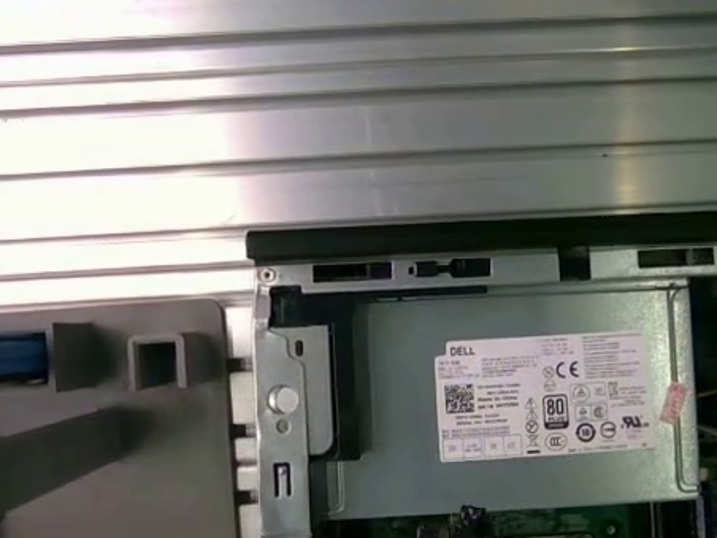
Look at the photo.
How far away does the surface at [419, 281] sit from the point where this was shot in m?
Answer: Looks like 0.212 m.
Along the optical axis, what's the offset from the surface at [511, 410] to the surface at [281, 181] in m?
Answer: The gap is 0.174 m.
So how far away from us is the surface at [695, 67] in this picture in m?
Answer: About 0.380 m.
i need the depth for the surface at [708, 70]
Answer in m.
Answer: Looks like 0.380 m.
